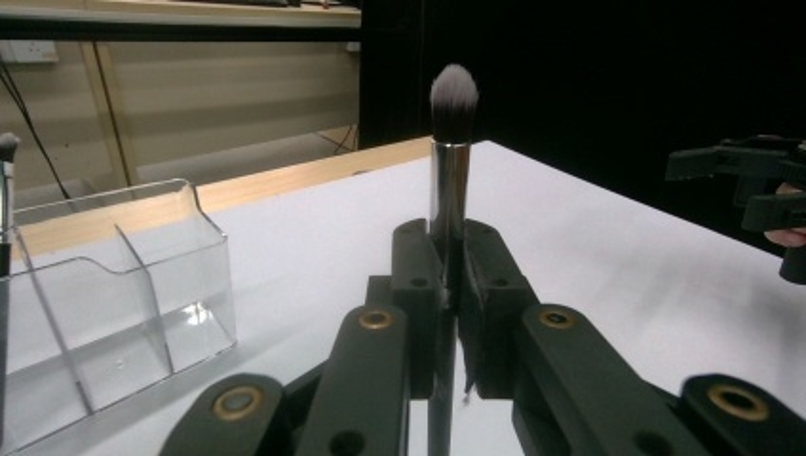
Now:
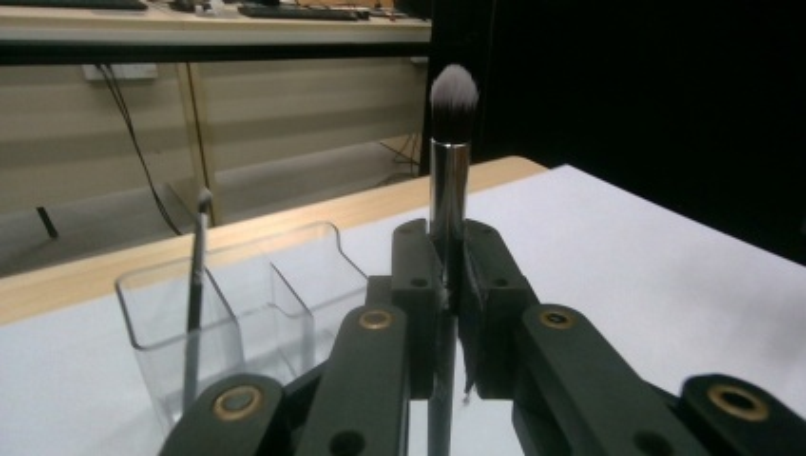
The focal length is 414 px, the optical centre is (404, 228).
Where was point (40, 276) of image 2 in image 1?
out of view
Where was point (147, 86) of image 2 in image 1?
[46, 71]
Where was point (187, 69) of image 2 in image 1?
[94, 53]
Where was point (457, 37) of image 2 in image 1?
[388, 22]
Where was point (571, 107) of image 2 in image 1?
[501, 91]
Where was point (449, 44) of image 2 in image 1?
[381, 30]
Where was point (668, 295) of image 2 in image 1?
[573, 255]
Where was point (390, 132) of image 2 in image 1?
[330, 123]
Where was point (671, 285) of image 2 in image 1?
[577, 246]
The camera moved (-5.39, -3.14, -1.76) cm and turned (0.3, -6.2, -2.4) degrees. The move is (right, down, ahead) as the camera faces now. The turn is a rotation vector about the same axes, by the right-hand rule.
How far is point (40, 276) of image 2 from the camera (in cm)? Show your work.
Same point in image 1: out of view, so can't triangulate
Depth by eye ≈ 38.4 cm
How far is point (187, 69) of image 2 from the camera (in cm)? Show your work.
Same point in image 1: (94, 53)
Lens distortion: small
With the camera's turn undone = (94, 53) rotated by (-0.3, 6.2, 2.4) degrees = (166, 56)
Parallax in x = 166 - 187 = -21 px
Pixels from centre = 166 - 404 = -238 px
Depth = (focal length · move right - pixels from centre · move ahead) / parallax = (414 · (-5.39) - (-238) · (-1.76)) / (-21) = (-2231.46 - 418.88) / (-21) = -2650.34 / (-21) = 126.2 cm
